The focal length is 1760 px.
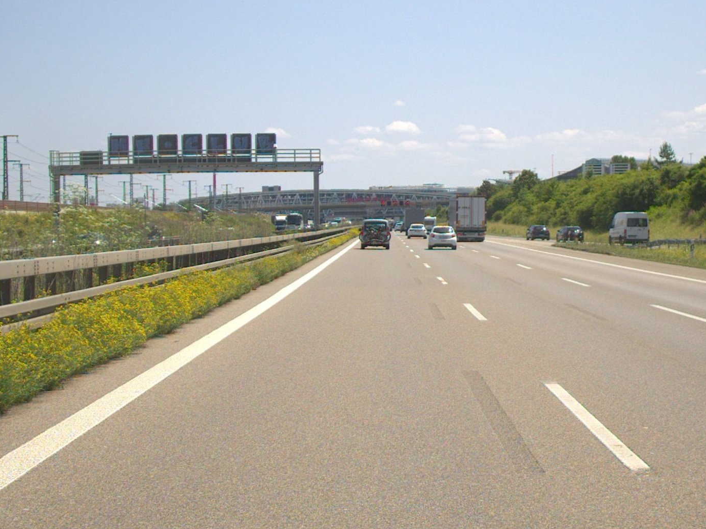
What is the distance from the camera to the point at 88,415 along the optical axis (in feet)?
45.6

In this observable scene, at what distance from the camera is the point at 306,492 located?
996 centimetres

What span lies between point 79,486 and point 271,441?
2326 millimetres

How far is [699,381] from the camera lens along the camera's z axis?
17208mm

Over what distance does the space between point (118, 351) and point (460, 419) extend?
18.9 feet

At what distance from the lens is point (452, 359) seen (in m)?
19.8

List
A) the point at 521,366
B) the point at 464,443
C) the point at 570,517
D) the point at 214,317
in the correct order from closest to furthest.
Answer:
the point at 570,517 → the point at 464,443 → the point at 521,366 → the point at 214,317

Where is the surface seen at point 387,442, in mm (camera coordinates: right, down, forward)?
(244, 1240, 12334)

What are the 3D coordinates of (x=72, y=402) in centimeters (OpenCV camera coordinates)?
(-236, 115, 1487)

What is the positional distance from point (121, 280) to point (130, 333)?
5.22 m

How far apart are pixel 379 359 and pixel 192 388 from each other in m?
4.08

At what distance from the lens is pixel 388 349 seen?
21.2 meters

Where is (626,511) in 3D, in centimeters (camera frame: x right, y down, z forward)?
(146, 131, 934)

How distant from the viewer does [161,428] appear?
42.9 ft

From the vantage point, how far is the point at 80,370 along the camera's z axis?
16424mm

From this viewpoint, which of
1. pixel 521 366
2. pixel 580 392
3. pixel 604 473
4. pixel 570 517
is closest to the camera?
pixel 570 517

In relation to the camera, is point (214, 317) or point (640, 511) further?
point (214, 317)

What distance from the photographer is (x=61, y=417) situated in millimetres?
13724

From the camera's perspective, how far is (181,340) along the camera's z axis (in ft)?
74.6

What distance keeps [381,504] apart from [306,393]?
6.20 m

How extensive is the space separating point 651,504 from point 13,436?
4946mm

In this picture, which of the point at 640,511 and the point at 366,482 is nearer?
the point at 640,511

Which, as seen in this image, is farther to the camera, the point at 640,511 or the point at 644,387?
the point at 644,387
